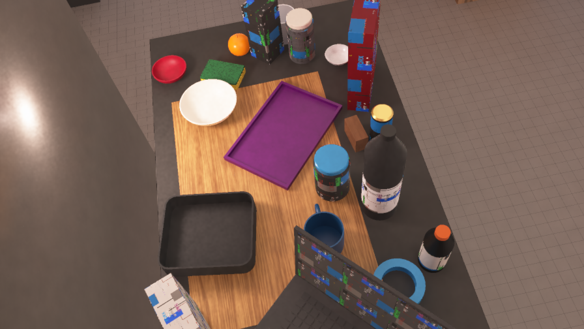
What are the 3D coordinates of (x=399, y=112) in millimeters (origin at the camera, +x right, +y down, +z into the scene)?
(295, -142, 1391)

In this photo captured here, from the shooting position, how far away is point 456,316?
1094mm

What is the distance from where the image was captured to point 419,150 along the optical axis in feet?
4.337

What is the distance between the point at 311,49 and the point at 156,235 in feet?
3.069

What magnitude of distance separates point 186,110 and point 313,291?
626 mm

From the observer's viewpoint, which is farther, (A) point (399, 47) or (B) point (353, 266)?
(A) point (399, 47)

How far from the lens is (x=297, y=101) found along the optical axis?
1.438m

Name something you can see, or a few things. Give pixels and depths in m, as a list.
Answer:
- sponge [224,72]: 1.487 m
- jar [300,36]: 1.413 m
- bin [208,234]: 1.243 m
- bowl [337,54]: 1.518 m

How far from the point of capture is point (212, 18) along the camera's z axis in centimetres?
278.7

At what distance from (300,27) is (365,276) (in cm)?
74.5

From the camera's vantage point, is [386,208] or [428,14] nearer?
[386,208]

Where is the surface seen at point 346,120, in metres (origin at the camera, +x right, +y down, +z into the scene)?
(0.142, -0.115, 1.329)

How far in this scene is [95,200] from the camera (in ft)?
4.522

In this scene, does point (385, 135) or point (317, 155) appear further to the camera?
point (317, 155)

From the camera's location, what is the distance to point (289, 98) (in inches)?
56.89

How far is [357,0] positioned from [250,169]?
493 mm

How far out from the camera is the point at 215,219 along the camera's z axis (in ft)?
4.148

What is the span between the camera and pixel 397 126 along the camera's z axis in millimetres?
1367
